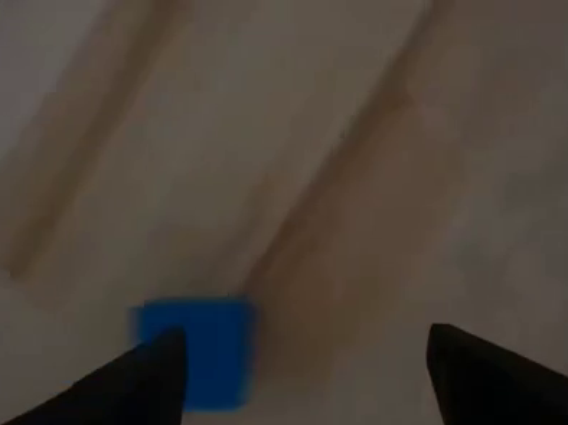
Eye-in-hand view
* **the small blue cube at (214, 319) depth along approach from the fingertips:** 23 mm
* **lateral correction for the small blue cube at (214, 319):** left
